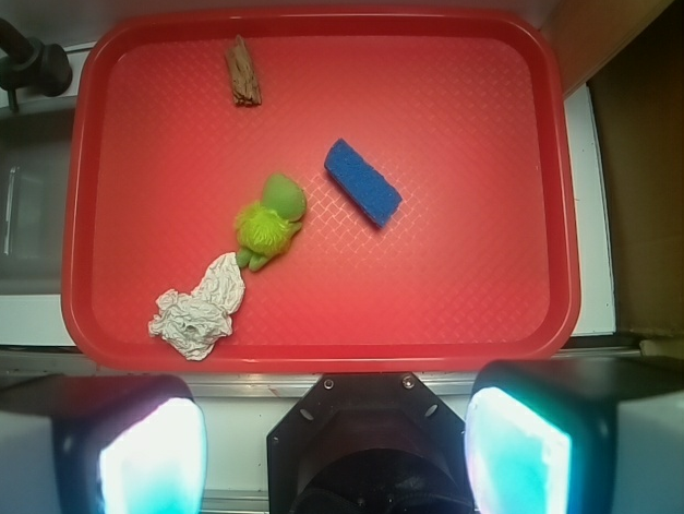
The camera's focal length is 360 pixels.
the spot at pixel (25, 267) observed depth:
11.5 inches
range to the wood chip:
11.9 inches
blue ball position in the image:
No blue ball in this image
